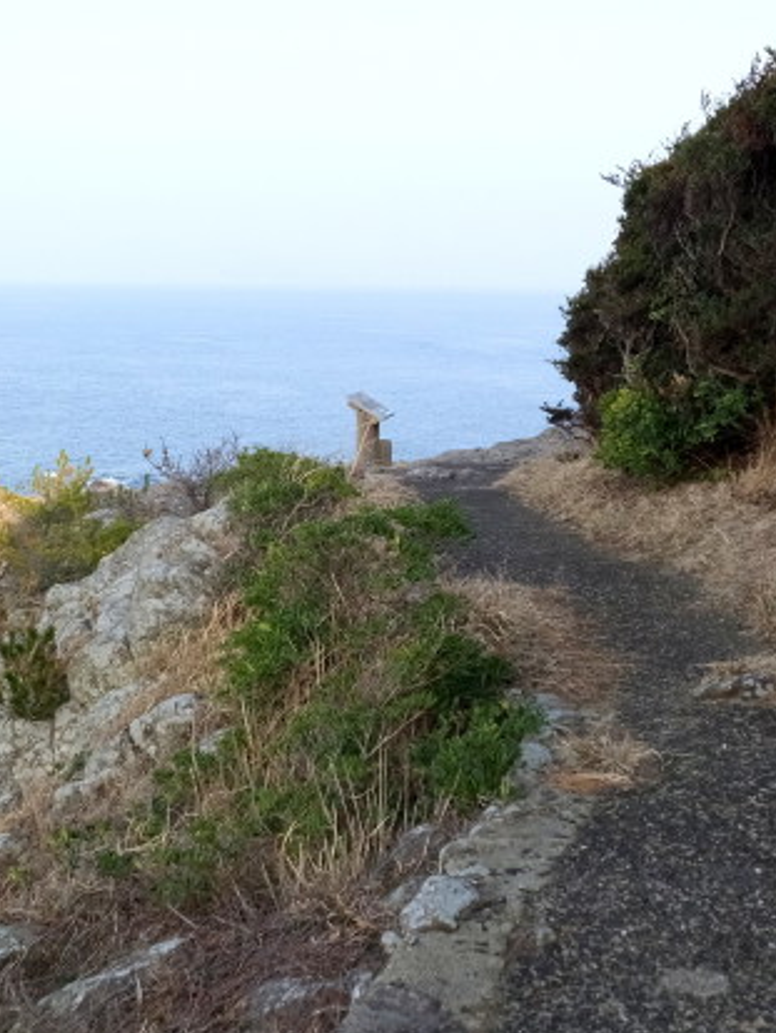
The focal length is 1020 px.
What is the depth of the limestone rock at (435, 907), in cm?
334.5
